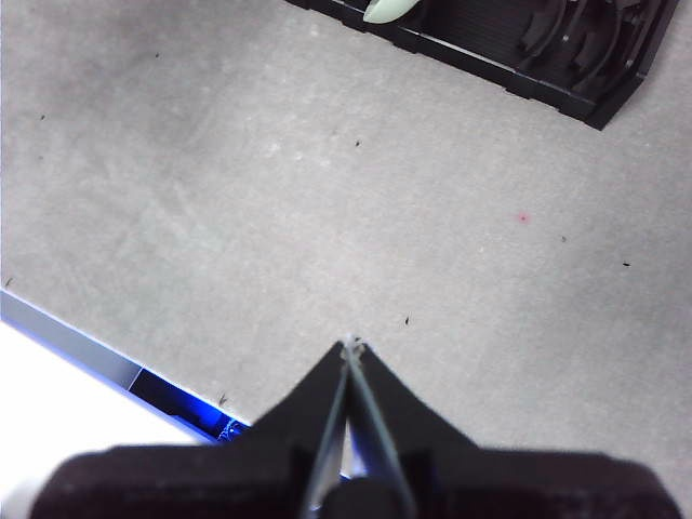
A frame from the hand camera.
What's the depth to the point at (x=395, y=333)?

~40.2 centimetres

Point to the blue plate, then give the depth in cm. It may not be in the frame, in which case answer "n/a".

n/a

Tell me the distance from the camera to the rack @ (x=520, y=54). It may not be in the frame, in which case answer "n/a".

~44.2 centimetres

